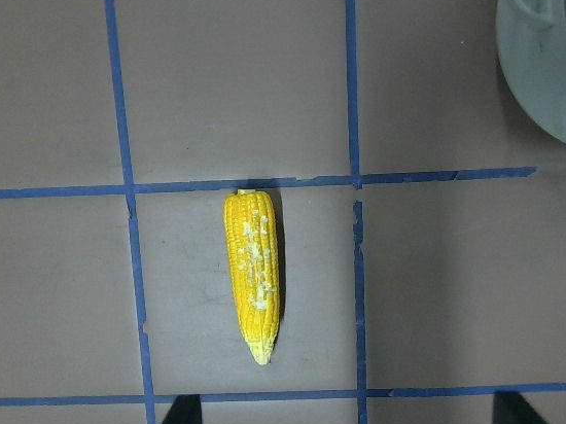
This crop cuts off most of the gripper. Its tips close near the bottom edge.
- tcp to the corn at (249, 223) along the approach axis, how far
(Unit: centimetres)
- 29.9 cm
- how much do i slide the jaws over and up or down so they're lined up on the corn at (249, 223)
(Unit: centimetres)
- 6.9 cm left and 3.3 cm up
